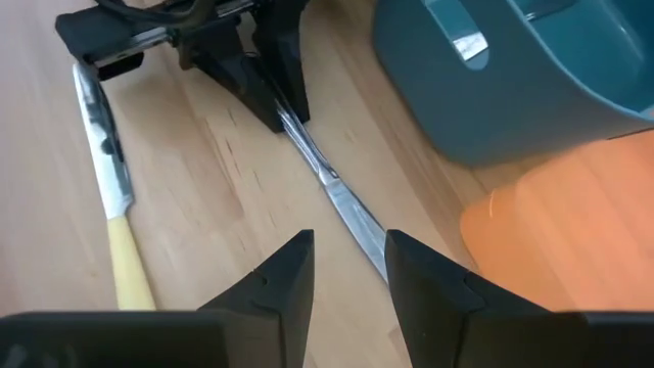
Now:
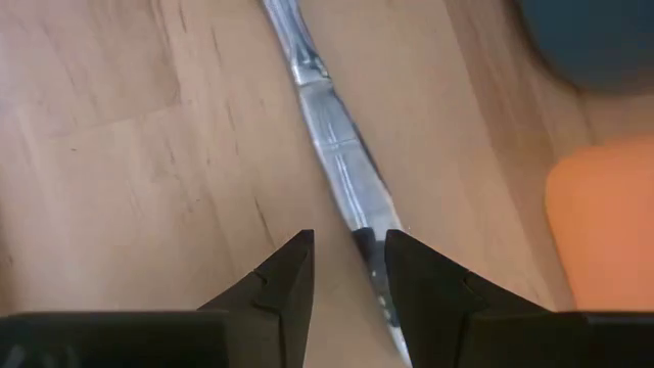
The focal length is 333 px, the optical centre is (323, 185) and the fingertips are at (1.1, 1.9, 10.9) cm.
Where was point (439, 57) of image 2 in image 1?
[384, 162]
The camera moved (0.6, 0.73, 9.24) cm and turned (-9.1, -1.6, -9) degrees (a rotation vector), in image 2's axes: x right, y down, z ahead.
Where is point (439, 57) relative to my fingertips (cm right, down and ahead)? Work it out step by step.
Same point in image 1: (384, 162)
Lens distortion: small
With the camera's turn undone = (384, 162) rotated by (9.1, 1.6, 9) degrees = (402, 119)
Disparity in y = 119 − 57 = 62 px
Pixels from centre = 119 − 185 = -66 px
Depth = (focal length × move down − pixels from centre × move ahead) / disparity = (333 × 0.73 − (-66) × 9.24) / 62 = (243.09 − (-609.84)) / 62 = 852.93 / 62 = 13.8 cm
Right of the camera = (x − centre x) × depth / focal length = (439 − 323) × 13.8 / 333 = 4.8 cm
Down from the camera = (y − centre y) × depth / focal length = (57 − 185) × 13.8 / 333 = -5.3 cm
Offset = (right, down, depth) − fingertips = (4.8, -5.3, 13.8) − (1.1, 1.9, 10.9) = (3.7, -7.2, 2.9) cm
Between the fingers? no
